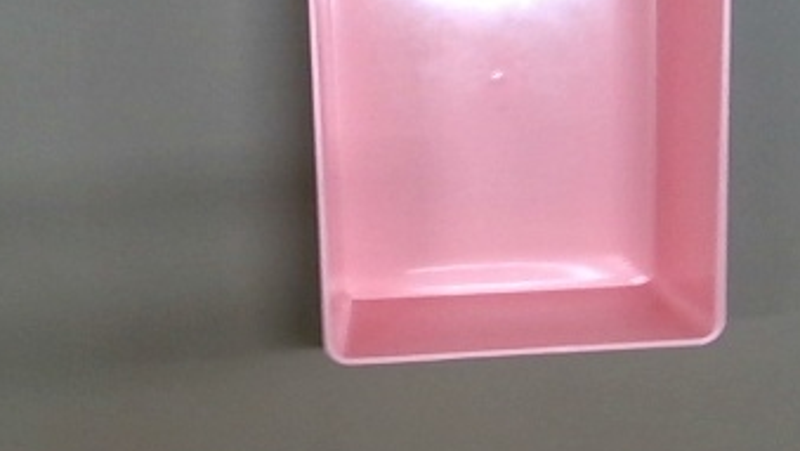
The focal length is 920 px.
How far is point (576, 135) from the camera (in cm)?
62.8
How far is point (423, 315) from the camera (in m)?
0.61
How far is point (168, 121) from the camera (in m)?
0.61
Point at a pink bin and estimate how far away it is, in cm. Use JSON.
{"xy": [513, 322], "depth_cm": 59.2}
